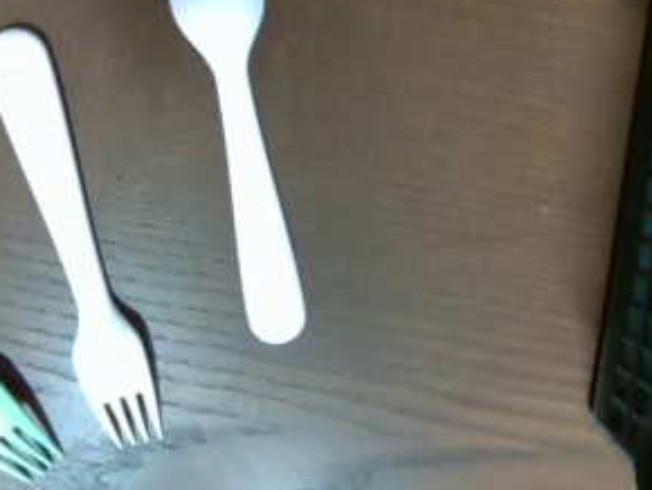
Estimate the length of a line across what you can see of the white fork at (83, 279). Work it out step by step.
Actual span ≈ 16.0 cm
Edge pixels: (4, 33), (137, 443)
Apparent span = sqrt((137 - 4)^2 + (443 - 33)^2) = 431 px
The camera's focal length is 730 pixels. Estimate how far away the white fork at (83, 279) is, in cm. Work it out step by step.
Depth = focal length * actual span / apparent span = 730 * 16.0 / 431 = 27.1 cm
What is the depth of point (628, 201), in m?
0.286
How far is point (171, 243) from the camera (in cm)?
27.4
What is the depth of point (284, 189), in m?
0.277
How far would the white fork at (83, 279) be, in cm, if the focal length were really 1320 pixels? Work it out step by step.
Depth = focal length * actual span / apparent span = 1320 * 16.0 / 431 = 49.0 cm
